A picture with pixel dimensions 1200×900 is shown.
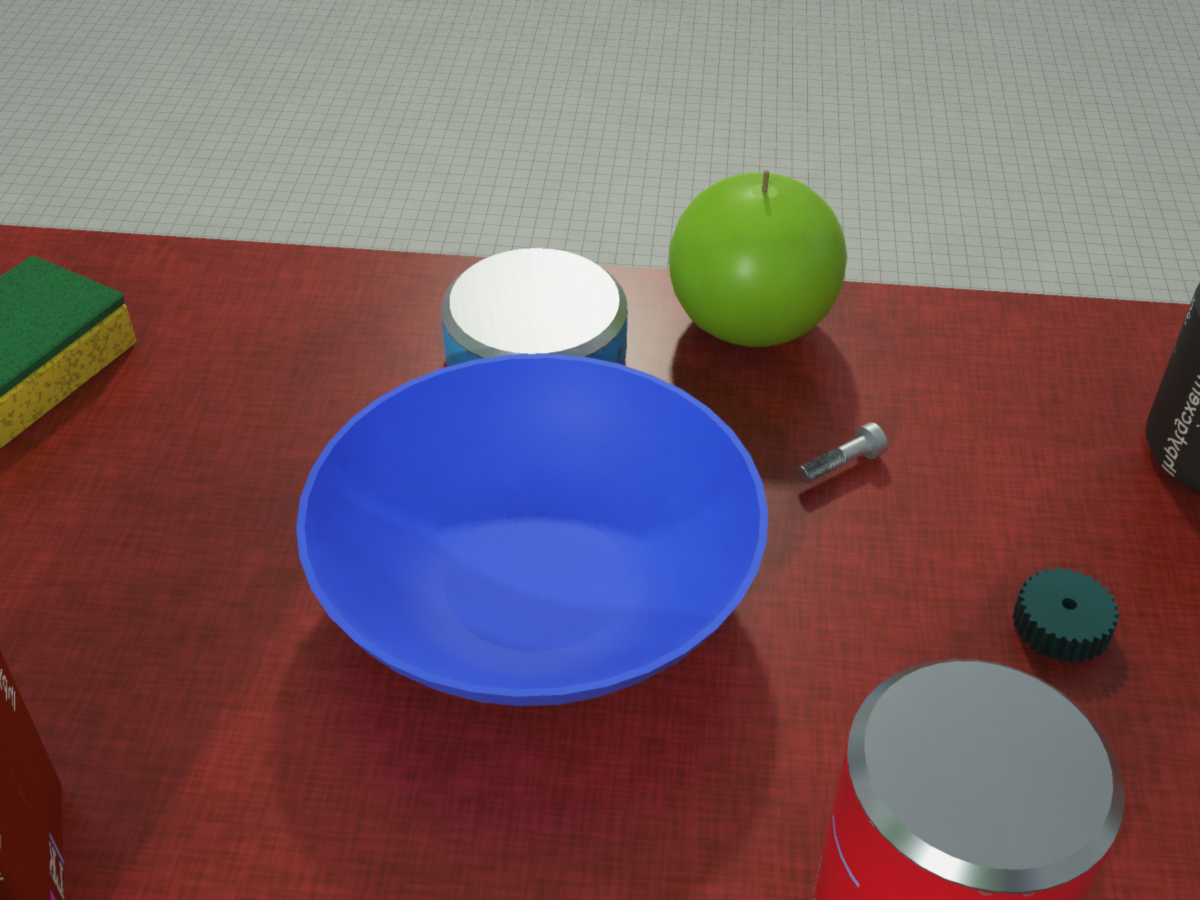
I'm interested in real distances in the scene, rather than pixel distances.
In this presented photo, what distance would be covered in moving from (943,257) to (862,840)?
1.920m

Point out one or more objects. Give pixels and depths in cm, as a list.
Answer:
- bolt (862,444): 61.7 cm
- bowl (532,528): 58.9 cm

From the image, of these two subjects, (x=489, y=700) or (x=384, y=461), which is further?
(x=384, y=461)

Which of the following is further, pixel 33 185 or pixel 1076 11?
pixel 1076 11

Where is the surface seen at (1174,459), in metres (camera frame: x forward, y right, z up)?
(0.607, 0.244, -0.004)

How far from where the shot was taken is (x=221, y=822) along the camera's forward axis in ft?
1.619

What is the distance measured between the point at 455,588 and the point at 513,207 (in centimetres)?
178.5

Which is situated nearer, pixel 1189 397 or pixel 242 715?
pixel 242 715

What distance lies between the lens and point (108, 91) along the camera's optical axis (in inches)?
99.97

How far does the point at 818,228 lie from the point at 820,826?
269 millimetres

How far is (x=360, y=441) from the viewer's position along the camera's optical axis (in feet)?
1.884

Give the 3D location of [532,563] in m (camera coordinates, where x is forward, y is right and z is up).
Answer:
(0.575, -0.027, -0.046)

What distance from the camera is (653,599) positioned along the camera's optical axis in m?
0.561

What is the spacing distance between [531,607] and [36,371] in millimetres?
250

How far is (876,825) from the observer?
375 mm

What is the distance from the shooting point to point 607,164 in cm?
238.4

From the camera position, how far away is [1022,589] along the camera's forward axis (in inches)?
21.86

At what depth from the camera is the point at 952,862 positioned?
14.33 inches
